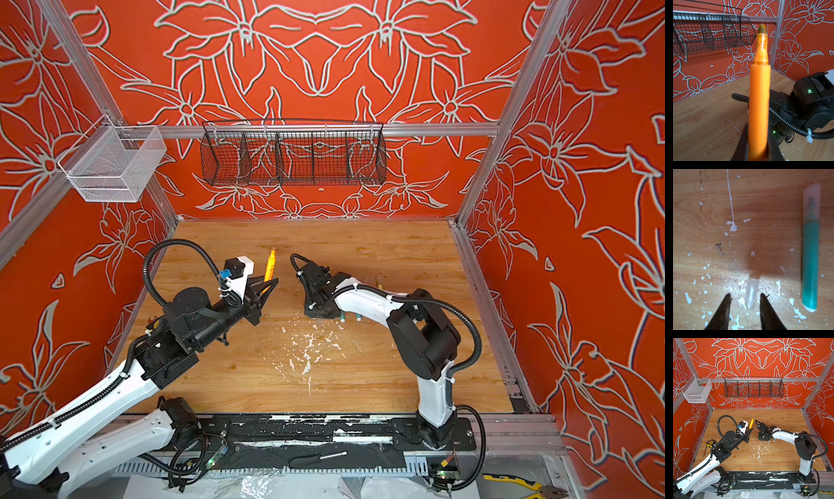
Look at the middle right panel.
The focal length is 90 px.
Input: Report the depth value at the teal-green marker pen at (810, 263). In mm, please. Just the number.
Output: 110
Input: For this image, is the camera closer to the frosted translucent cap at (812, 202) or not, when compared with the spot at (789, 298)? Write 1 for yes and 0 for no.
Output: 1
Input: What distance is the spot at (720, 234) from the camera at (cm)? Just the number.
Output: 12.7
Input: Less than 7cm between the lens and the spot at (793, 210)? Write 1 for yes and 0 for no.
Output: 0
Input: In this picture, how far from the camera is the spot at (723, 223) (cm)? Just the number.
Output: 12.4
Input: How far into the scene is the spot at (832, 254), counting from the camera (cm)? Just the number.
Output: 11.7
